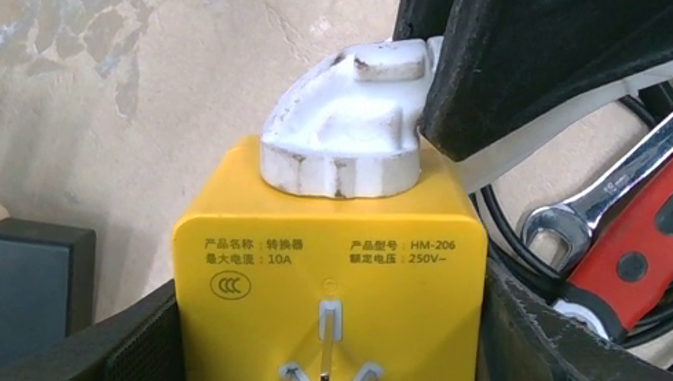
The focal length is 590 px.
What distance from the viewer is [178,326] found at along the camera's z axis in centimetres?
12.4

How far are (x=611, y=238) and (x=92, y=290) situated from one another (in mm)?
251

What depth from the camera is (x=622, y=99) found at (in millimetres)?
281

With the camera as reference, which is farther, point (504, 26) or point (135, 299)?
point (135, 299)

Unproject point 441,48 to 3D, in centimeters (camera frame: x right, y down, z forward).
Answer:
(2.0, -2.7, 10.9)

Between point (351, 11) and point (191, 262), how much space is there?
233mm

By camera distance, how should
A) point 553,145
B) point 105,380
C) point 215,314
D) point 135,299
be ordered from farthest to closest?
1. point 135,299
2. point 553,145
3. point 215,314
4. point 105,380

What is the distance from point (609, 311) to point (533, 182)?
71mm

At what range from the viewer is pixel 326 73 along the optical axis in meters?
0.118

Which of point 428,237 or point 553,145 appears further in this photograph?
point 553,145

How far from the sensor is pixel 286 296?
0.114m

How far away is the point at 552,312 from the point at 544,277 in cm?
17.2

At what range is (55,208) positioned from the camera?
33.0 centimetres

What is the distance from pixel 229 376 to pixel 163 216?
21.2 centimetres

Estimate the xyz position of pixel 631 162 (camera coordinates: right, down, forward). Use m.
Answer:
(0.140, -0.013, 0.271)

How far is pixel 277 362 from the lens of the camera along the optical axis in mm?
119

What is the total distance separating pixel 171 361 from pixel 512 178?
8.35 inches

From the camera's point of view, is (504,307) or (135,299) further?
(135,299)

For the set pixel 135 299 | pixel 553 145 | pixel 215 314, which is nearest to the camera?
pixel 215 314

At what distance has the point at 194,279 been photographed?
0.114 meters

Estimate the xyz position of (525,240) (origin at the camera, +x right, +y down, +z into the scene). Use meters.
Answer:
(0.091, 0.024, 0.280)

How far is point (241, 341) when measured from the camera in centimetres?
11.8

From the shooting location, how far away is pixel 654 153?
0.876 feet
